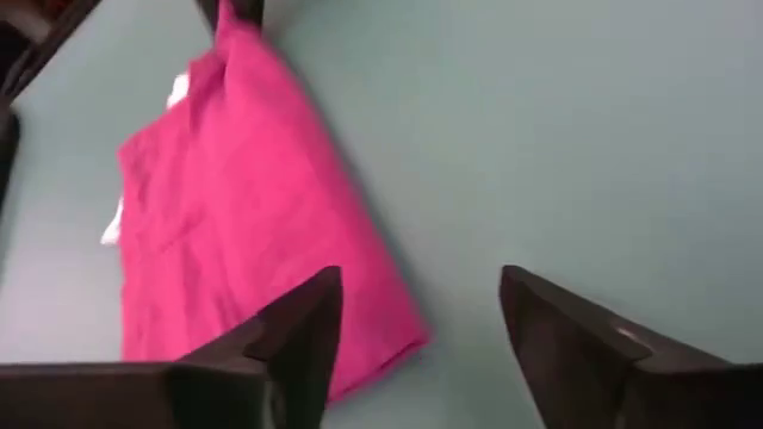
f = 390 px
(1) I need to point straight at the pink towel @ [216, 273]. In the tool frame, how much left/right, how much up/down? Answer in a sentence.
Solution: To line the gripper up with the pink towel @ [216, 273] in its own frame, it should move 8.6 cm left and 2.7 cm down.
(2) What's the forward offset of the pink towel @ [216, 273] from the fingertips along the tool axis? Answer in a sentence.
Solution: Projected onto the approach axis, the distance from the fingertips to the pink towel comes to 5.7 cm.
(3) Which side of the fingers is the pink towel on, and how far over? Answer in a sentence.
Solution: The lateral shift required before the jaws line up with the pink towel is 8.6 cm left.
